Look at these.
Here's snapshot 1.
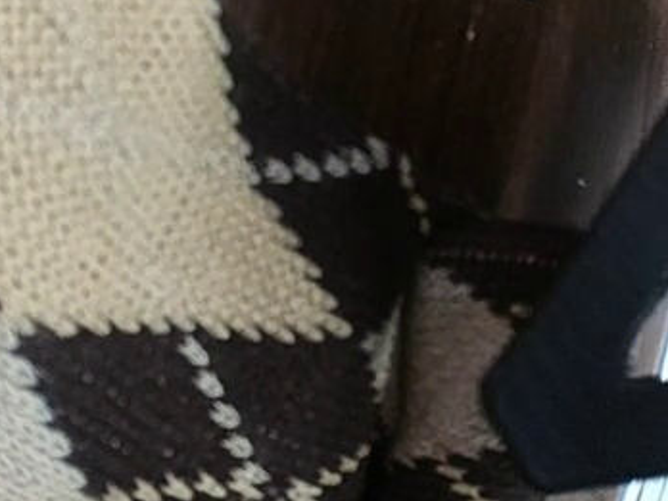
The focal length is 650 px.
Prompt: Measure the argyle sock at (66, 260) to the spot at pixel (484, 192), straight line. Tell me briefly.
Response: Approximately 6.5 centimeters.

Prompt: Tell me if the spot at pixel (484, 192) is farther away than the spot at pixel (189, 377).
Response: yes

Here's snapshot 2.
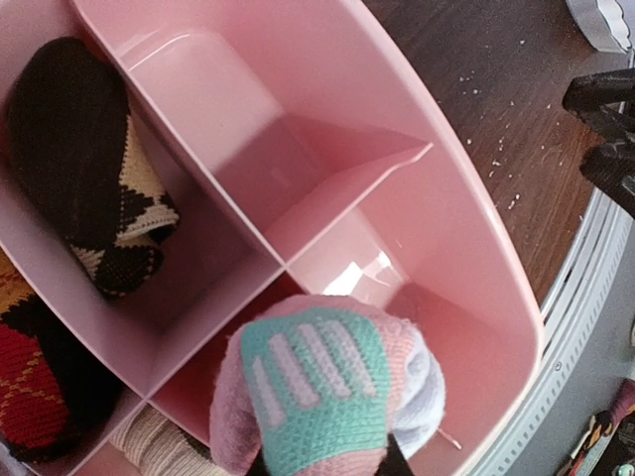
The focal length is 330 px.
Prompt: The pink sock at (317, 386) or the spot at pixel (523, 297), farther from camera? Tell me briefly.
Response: The spot at pixel (523, 297), it's more distant.

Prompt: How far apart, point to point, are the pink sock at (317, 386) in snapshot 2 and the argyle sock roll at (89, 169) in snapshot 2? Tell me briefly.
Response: About 8.9 centimeters.

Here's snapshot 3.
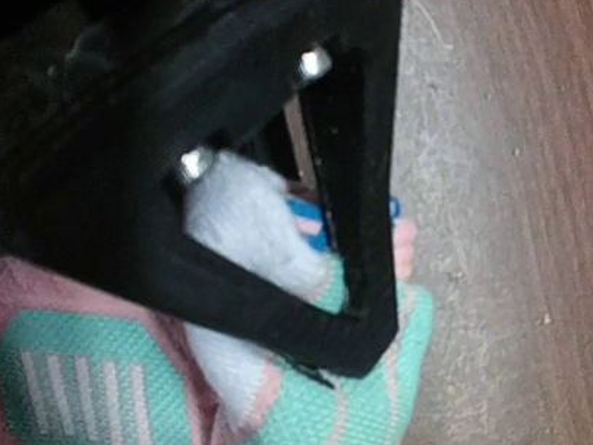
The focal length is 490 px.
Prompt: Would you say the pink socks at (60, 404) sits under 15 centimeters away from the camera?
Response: yes

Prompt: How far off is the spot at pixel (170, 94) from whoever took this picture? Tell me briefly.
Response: Somewhere near 4.5 centimeters.

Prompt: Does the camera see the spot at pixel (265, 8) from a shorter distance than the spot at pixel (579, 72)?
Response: yes

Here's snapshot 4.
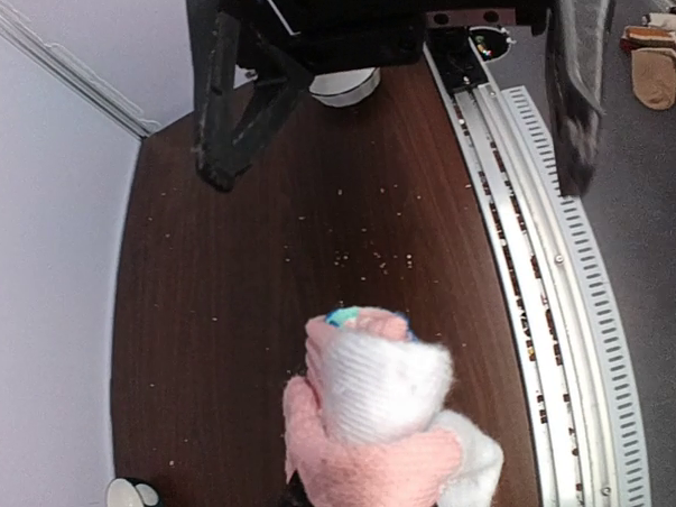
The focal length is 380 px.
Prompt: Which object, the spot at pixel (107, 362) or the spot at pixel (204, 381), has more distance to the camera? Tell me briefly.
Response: It's the spot at pixel (107, 362).

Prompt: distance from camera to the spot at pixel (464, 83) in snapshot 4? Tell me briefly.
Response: 52.4 centimeters, roughly.

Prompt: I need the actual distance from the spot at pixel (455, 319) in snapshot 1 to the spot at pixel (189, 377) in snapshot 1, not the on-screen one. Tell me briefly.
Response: roughly 3.2 centimeters

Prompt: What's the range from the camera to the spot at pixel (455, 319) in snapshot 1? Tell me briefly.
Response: It's roughly 7.5 centimeters from the lens.

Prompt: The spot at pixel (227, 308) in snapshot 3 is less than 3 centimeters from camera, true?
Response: no

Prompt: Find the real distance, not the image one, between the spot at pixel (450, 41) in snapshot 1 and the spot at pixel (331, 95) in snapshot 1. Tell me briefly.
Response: Straight line: 2.2 centimeters.

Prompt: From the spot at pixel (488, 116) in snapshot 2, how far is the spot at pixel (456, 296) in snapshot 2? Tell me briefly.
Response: Roughly 14.2 centimeters in a straight line.

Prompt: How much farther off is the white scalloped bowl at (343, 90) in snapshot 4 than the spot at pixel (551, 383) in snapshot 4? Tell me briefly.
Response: That's about 22.3 centimeters.

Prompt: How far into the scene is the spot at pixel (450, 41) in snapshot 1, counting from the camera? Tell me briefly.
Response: 8.4 centimeters, roughly.

